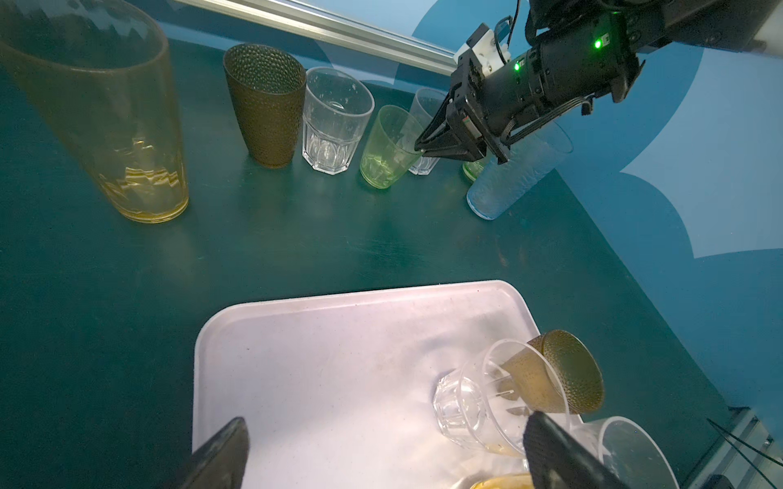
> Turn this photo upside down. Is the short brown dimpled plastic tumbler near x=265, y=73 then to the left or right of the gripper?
Right.
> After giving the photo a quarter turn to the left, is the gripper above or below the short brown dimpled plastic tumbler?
Above.
